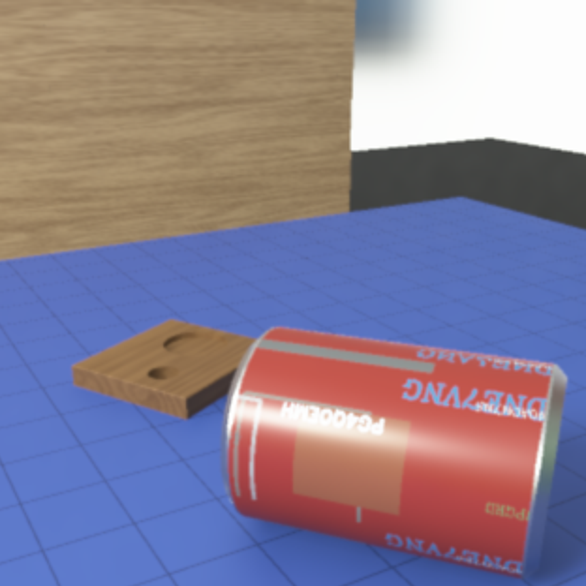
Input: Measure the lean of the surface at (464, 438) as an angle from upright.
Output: About 38 deg.
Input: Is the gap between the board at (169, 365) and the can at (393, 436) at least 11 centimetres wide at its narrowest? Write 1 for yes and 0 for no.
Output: 0
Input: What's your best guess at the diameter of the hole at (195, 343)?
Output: About 4 centimetres.
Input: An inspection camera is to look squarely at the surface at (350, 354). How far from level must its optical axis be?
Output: About 81 deg.
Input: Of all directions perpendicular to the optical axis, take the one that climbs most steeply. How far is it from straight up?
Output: About 18 deg.
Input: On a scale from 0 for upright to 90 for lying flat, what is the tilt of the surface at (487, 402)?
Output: About 59 deg.
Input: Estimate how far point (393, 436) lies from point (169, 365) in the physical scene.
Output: About 19 centimetres.
